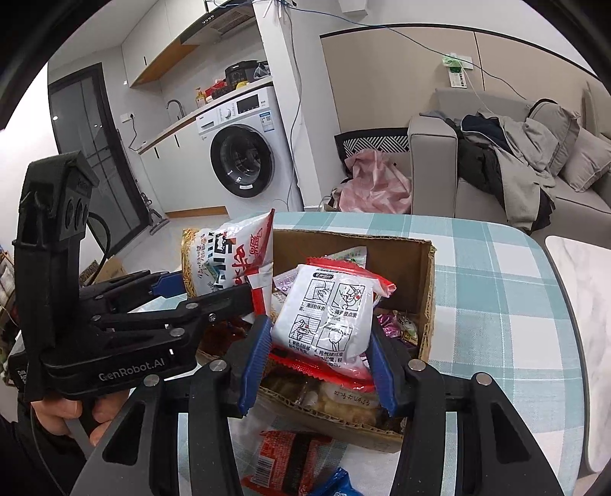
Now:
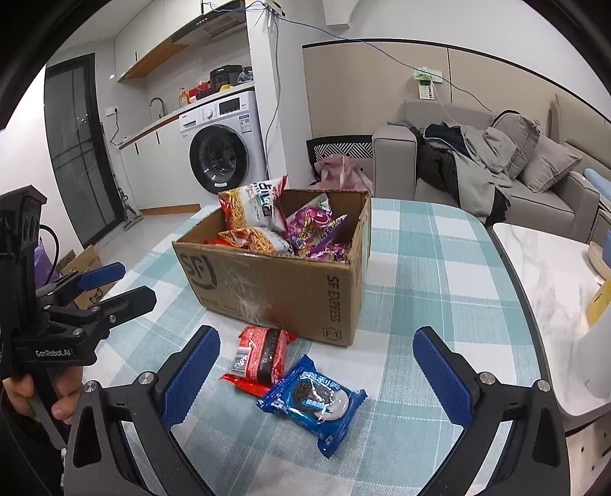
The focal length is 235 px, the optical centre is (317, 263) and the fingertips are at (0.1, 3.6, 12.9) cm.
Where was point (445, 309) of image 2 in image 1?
[507, 390]
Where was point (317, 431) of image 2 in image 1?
out of view
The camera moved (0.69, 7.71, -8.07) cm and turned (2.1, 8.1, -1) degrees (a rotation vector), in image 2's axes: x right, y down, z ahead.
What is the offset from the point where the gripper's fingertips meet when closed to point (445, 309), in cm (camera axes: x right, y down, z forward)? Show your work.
In image 1: (507, 390)
Lens distortion: too large to triangulate
Depth: about 24.3 cm
Right of the camera: about 15.1 cm
Down from the camera: about 5.3 cm
Offset = (right, down, depth) - fingertips = (15.1, 5.3, 24.3) - (0.1, 3.6, 12.9) = (15.0, 1.7, 11.4) cm
If I closed now, would that point be between the fingertips? no
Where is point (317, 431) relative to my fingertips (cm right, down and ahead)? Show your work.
In image 1: out of view, so can't triangulate
Depth: about 13.9 cm
Right of the camera: about 0.1 cm
Down from the camera: about 12.2 cm
Offset = (right, down, depth) - fingertips = (0.1, 12.2, 13.9) - (0.1, 3.6, 12.9) = (0.0, 8.6, 1.0) cm
If I closed now, would that point be between the fingertips? no
